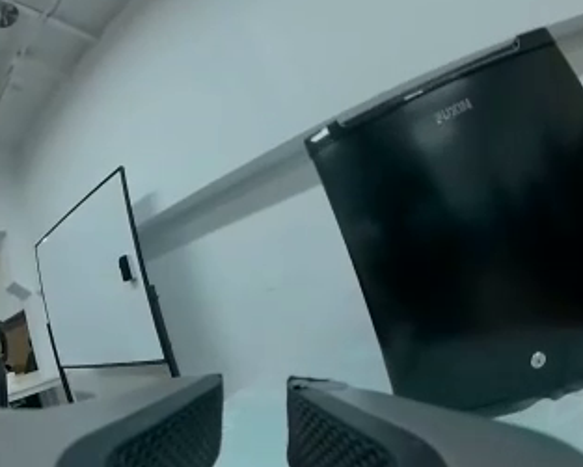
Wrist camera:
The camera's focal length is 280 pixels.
From the viewpoint of this photo, the point at [308, 335] is 108.1 cm away.
Relative to the camera, the point at [278, 339] sits at a depth of 113.2 cm.
In this image, the depth of the point at [105, 220] is roughly 113.0 cm.
As the crow flies, the point at [311, 194] to the point at [112, 341] is 114.0 cm.
Measured from the camera, the point at [280, 345] is 112.8 cm away.
